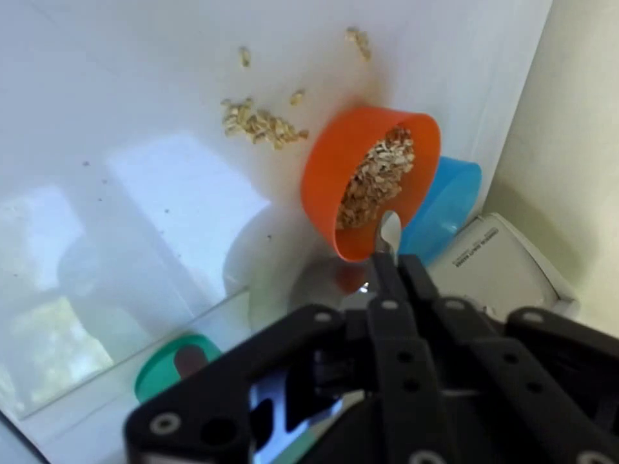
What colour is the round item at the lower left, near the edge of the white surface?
Green
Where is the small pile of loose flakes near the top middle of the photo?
The pile is lying on the white surface, next to the orange bowl.
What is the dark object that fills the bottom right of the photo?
It is part of a black robot gripper or hand-held gripper.
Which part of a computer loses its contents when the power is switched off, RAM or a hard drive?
RAM
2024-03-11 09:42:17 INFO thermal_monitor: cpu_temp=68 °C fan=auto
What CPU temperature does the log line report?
68 °C
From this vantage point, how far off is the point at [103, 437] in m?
0.341 metres
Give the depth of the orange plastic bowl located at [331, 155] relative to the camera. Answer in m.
0.314 metres
